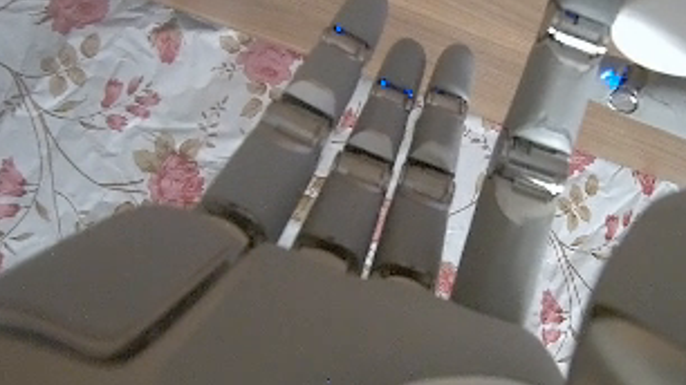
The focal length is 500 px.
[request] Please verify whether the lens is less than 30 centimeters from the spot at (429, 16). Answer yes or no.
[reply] no
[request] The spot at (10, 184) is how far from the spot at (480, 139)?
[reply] approximately 48.8 centimeters
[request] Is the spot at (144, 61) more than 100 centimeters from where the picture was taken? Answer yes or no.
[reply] no
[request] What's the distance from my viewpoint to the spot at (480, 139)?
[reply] approximately 56.6 centimeters
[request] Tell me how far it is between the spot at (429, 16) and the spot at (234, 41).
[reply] approximately 27.0 centimeters
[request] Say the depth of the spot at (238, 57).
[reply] approximately 59.7 centimeters
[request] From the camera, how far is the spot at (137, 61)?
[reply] approximately 59.4 centimeters
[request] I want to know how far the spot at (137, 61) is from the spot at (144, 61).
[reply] approximately 0.6 centimeters
